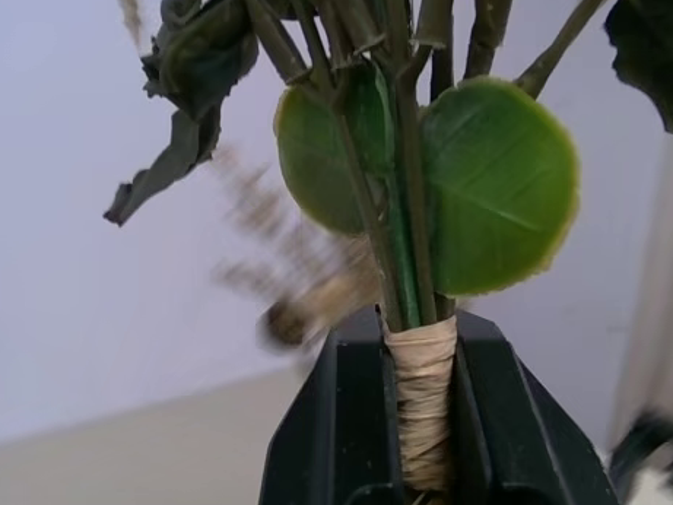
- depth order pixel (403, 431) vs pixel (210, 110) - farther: pixel (210, 110)
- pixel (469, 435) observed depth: 67 millimeters
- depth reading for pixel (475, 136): 70 millimeters
